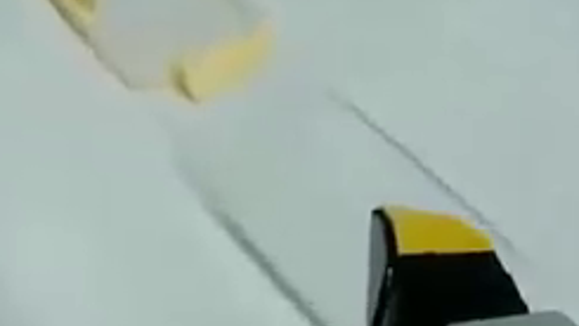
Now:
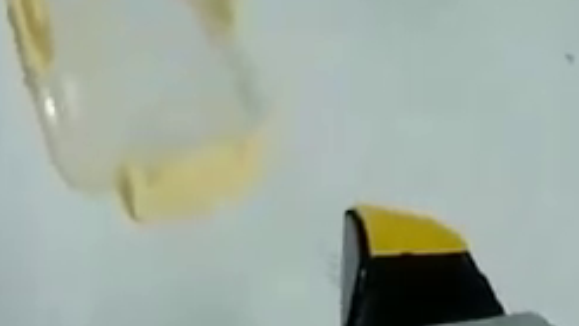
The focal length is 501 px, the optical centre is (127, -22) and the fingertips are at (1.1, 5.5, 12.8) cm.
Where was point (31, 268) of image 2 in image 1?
[125, 148]
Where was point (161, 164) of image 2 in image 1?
[198, 60]
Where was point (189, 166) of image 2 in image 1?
[216, 56]
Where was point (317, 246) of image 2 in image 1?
[331, 97]
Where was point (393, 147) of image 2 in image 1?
[367, 26]
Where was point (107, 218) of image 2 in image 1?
[168, 103]
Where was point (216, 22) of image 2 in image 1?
out of view
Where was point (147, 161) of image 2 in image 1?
[190, 60]
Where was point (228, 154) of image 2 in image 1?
[241, 44]
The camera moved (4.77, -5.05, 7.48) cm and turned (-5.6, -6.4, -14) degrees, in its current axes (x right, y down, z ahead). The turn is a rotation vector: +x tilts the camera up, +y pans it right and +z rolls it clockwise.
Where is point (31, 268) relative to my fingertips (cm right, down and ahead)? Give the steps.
Same point in image 1: (125, 148)
Lens distortion: too large to triangulate
Depth by eye ≈ 17.0 cm
Right of the camera ≈ -3.7 cm
Down from the camera ≈ 11.3 cm
From the fingertips = (right, down, depth) - fingertips = (-3.7, 11.3, 17.0) - (1.1, 5.5, 12.8) = (-4.8, 5.8, 4.2) cm
Between the fingers? no
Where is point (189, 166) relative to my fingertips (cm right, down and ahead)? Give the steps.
Same point in image 1: (216, 56)
Lens distortion: small
With the camera's turn undone = (216, 56) rotated by (5.6, 6.4, 14) degrees = (257, 34)
Shift in y = 34 - 166 = -132 px
Pixels from centre = 34 - (-22) = 56 px
Depth = (focal length × move down - pixels from centre × move ahead) / shift = (501 × (-5.05) - 56 × 7.48) / (-132) = (-2530.05 - 418.88) / (-132) = -2948.93 / (-132) = 22.3 cm
Right of the camera ≈ 2.9 cm
Down from the camera ≈ 8.8 cm
From the fingertips = (right, down, depth) - fingertips = (2.9, 8.8, 22.3) - (1.1, 5.5, 12.8) = (1.8, 3.3, 9.5) cm
Between the fingers? no
